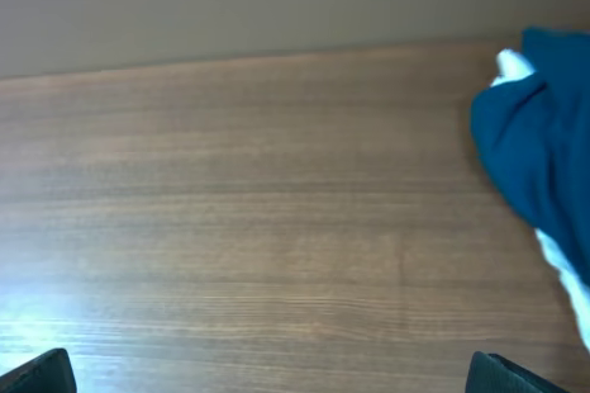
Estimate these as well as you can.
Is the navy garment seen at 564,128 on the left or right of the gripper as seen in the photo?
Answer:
right
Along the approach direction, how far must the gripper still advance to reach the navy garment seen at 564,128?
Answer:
roughly 29.1 centimetres
